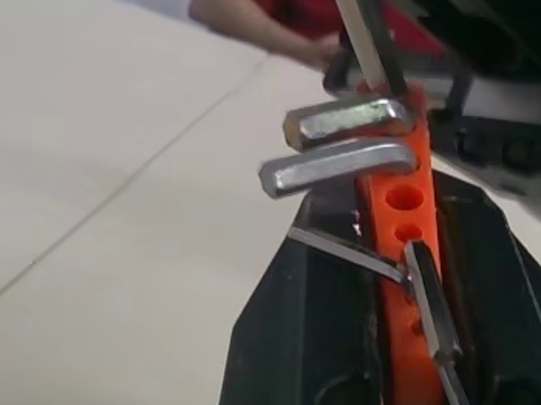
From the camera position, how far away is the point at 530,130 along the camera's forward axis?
0.089 m

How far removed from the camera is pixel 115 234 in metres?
0.339

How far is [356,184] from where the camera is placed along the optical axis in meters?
0.078

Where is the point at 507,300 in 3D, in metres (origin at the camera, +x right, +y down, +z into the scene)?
(0.025, 0.011, 0.064)

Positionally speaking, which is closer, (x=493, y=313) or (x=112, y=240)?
(x=493, y=313)

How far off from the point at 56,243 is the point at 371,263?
0.280 metres

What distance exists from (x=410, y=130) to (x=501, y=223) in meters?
0.017

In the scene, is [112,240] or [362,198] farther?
[112,240]

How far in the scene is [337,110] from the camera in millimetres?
74

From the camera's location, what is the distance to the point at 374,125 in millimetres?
74

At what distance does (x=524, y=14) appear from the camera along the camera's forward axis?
8.0cm

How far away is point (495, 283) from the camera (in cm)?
6.6

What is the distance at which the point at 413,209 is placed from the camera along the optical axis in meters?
0.072

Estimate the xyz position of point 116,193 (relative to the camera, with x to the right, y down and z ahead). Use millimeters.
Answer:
(-89, -6, 369)

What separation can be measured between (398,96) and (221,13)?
37.65 inches

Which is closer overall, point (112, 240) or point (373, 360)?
point (373, 360)

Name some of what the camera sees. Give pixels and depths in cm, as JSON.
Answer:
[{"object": "orange hex key holder", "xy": [394, 235], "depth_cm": 7.0}]
